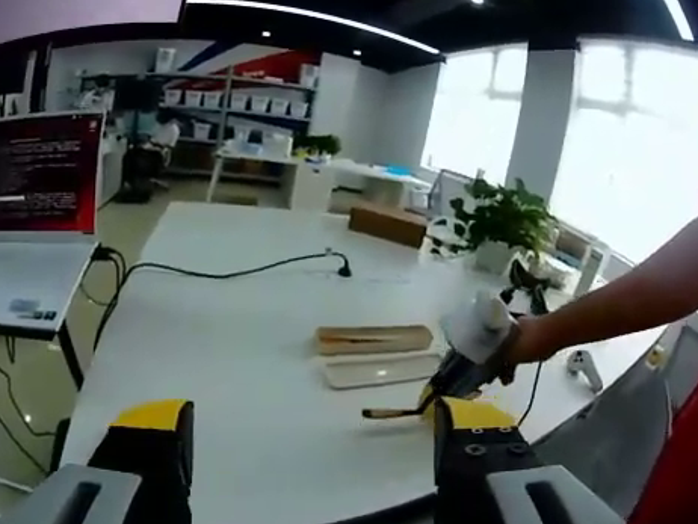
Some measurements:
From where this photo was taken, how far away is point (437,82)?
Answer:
About 443cm from the camera.
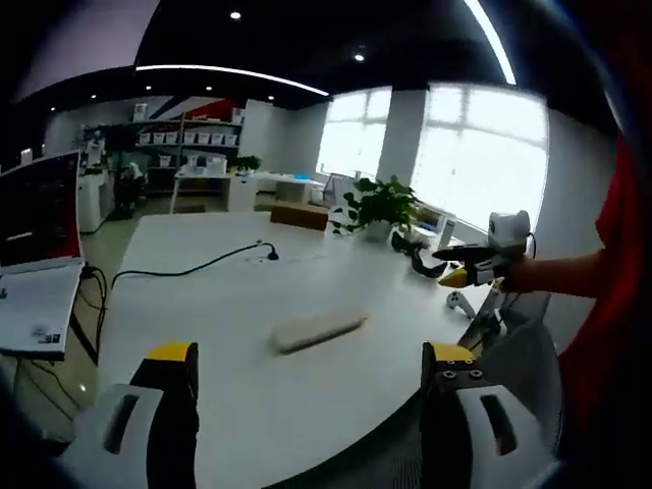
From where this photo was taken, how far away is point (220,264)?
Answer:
About 63cm from the camera.
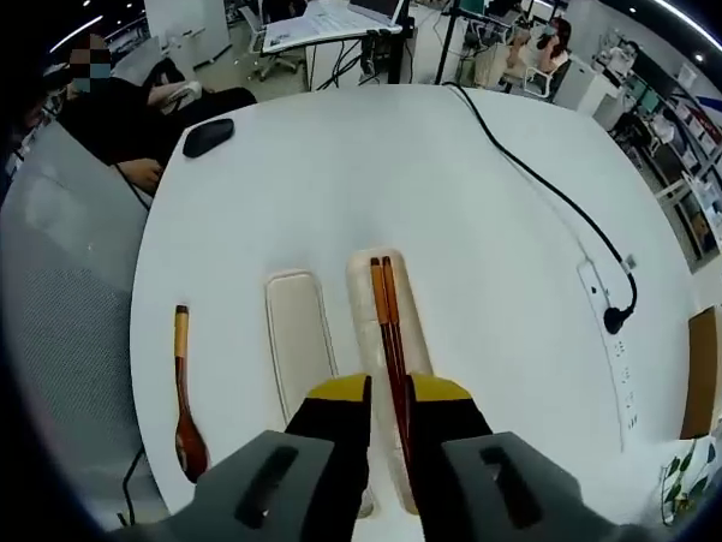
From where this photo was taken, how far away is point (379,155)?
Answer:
About 31cm from the camera.
